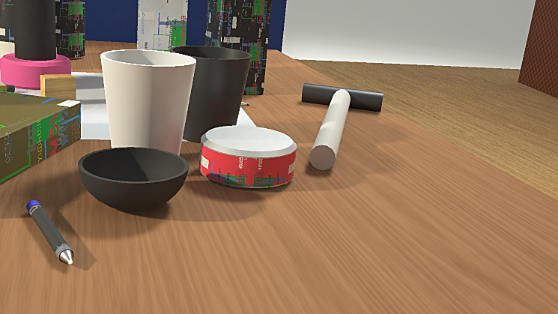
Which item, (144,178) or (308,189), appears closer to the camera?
(144,178)

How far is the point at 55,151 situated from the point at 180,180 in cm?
16.9

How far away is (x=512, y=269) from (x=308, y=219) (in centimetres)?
14.7

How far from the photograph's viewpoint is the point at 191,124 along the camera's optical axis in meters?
0.609

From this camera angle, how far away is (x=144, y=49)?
788mm

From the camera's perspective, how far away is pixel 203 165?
1.689 feet

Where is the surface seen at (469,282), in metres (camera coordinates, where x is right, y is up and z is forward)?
(0.122, -0.081, 0.389)

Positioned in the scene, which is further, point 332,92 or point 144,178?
point 332,92

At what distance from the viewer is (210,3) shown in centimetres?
84.3

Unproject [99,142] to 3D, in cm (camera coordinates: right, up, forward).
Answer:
(-17.6, 1.4, 58.6)

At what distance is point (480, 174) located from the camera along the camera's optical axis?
60.8 cm

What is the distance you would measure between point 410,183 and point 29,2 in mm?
519

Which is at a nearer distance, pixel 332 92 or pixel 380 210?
pixel 380 210

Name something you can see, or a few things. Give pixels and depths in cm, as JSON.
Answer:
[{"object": "bowl", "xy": [132, 170], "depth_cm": 48.2}, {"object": "pen", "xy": [50, 232], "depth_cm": 37.8}, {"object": "block", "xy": [58, 86], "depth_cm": 69.8}]

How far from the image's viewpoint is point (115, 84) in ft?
1.581

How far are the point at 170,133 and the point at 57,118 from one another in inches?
4.46

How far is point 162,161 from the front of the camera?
48.2 cm

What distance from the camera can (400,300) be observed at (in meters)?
0.360
